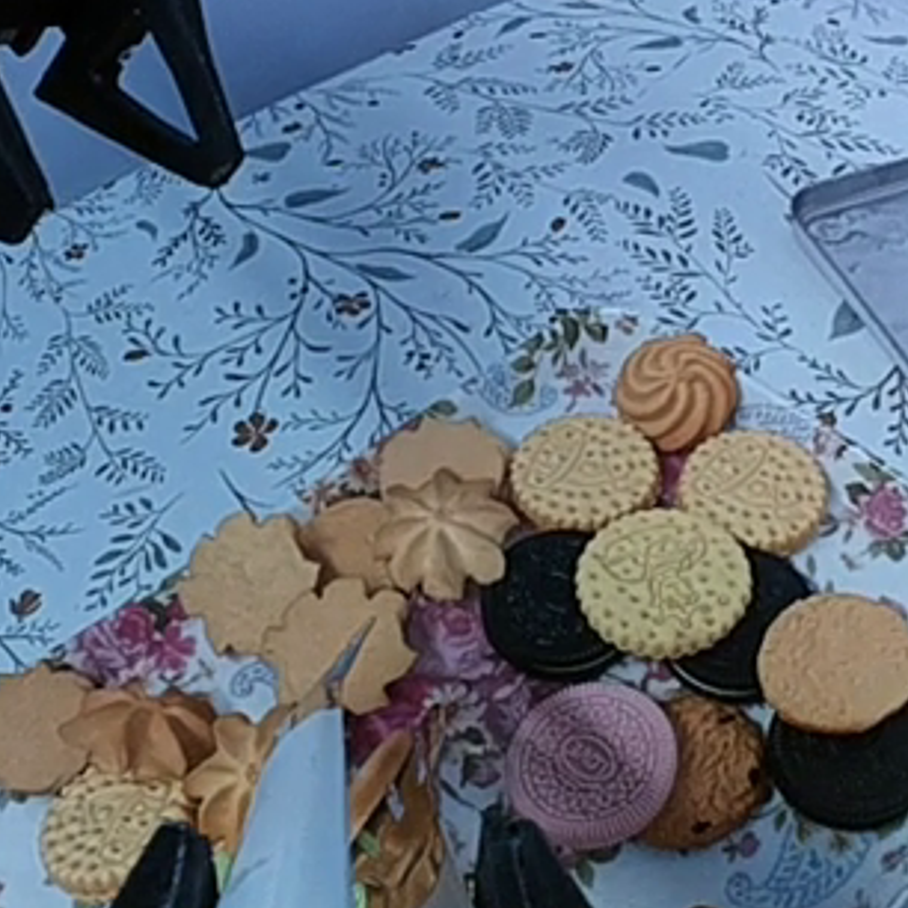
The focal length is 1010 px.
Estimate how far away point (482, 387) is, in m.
0.344
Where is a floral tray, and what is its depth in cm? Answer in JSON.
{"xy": [811, 894], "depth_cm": 20.2}
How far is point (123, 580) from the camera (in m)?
0.332
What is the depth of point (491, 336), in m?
0.384
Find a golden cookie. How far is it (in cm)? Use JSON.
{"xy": [666, 583], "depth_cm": 25.6}
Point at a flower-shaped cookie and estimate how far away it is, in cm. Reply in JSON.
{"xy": [440, 538], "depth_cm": 28.1}
